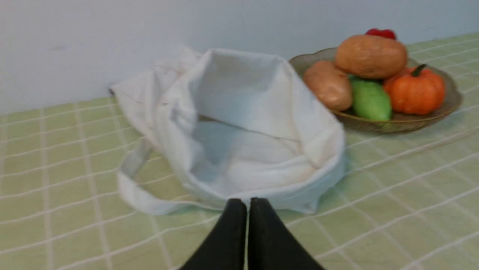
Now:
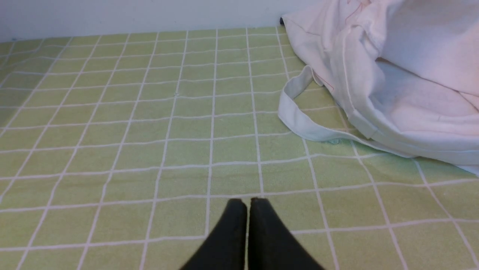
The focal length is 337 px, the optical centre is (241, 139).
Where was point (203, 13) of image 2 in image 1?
[21, 94]
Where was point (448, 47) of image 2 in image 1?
[259, 102]
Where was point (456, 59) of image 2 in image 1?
[268, 111]
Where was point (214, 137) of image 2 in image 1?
[51, 237]
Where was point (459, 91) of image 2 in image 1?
[277, 137]
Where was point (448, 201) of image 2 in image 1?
hidden
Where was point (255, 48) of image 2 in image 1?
[89, 123]
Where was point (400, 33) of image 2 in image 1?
[219, 97]
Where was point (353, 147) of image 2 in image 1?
[200, 212]
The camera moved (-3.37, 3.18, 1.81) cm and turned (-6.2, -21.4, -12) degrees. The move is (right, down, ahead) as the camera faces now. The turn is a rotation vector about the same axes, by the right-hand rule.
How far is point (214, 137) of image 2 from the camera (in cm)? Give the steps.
Match in image 1: (51, 237)
Lens distortion: small
Corrected for the turn = (51, 237) rotated by (6.2, 21.4, 12) degrees = (185, 165)
Parallax in x = 185 - 214 = -29 px
Pixels from centre = 185 - 241 = -56 px
Depth = (focal length * move right - pixels from centre * move ahead) / parallax = (337 * (-3.37) - (-56) * 1.81) / (-29) = (-1135.69 - (-101.36)) / (-29) = -1034.33 / (-29) = 35.7 cm
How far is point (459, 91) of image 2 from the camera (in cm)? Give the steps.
Match in image 1: (277, 137)
Lens distortion: small
Corrected for the turn = (277, 137) rotated by (6.2, 21.4, 12) degrees = (420, 121)
Parallax in x = 420 - 459 = -39 px
Pixels from centre = 420 - 241 = 179 px
Depth = (focal length * move right - pixels from centre * move ahead) / parallax = (337 * (-3.37) - 179 * 1.81) / (-39) = (-1135.69 - 323.99) / (-39) = -1459.68 / (-39) = 37.4 cm
